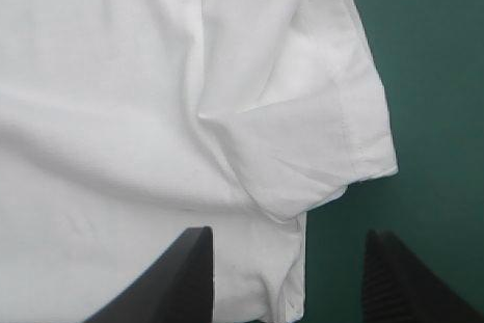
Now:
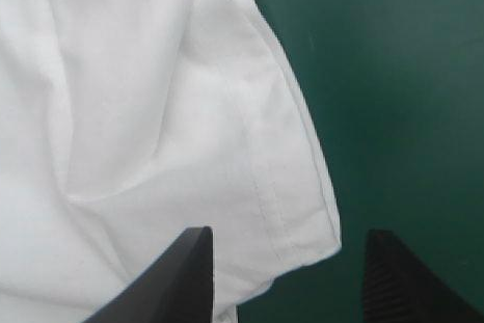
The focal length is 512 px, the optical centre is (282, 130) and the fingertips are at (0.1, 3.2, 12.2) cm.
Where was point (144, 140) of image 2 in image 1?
[258, 80]
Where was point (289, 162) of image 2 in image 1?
[364, 99]
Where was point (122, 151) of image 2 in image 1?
[243, 84]
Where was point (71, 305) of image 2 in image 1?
[180, 209]
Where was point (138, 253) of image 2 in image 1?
[249, 156]
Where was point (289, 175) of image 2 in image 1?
[364, 107]
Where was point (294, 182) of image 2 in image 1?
[367, 112]
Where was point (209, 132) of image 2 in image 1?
[303, 80]
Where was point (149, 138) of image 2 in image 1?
[261, 79]
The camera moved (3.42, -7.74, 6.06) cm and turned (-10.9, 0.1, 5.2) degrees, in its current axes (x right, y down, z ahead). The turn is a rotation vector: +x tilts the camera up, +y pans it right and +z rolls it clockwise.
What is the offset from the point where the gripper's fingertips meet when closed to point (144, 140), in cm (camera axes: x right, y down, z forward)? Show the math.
In image 1: (258, 80)
Lens distortion: small
Corrected for the turn = (258, 80) rotated by (10.9, -0.1, -5.2) degrees = (247, -19)
Disparity in y = -19 - 140 = -159 px
Pixels from centre = -19 - 130 = -149 px
Depth = (focal length · move down - pixels from centre · move ahead) / disparity = (512 · (-7.74) - (-149) · 6.06) / (-159) = (-3962.88 - (-902.94)) / (-159) = -3059.94 / (-159) = 19.2 cm
Right of the camera = (x - centre x) · depth / focal length = (144 - 282) · 19.2 / 512 = -5.2 cm
Down from the camera = (y - centre y) · depth / focal length = (140 - 130) · 19.2 / 512 = 0.4 cm
From the fingertips = (right, down, depth) - fingertips = (-5.2, 0.4, 19.2) - (0.1, 3.2, 12.2) = (-5.3, -2.8, 7.0) cm
Is that point where the fingertips would close? no
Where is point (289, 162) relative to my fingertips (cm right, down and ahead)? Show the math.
In image 1: (364, 99)
Lens distortion: small
Corrected for the turn = (364, 99) rotated by (10.9, -0.1, -5.2) degrees = (358, -9)
Disparity in y = -9 - 162 = -171 px
Pixels from centre = -9 - 130 = -139 px
Depth = (focal length · move down - pixels from centre · move ahead) / disparity = (512 · (-7.74) - (-139) · 6.06) / (-171) = (-3962.88 - (-842.34)) / (-171) = -3120.54 / (-171) = 18.2 cm
Right of the camera = (x - centre x) · depth / focal length = (289 - 282) · 18.2 / 512 = 0.2 cm
Down from the camera = (y - centre y) · depth / focal length = (162 - 130) · 18.2 / 512 = 1.1 cm
From the fingertips = (right, down, depth) - fingertips = (0.2, 1.1, 18.2) - (0.1, 3.2, 12.2) = (0.1, -2.1, 6.0) cm
Is that point where the fingertips would close? no
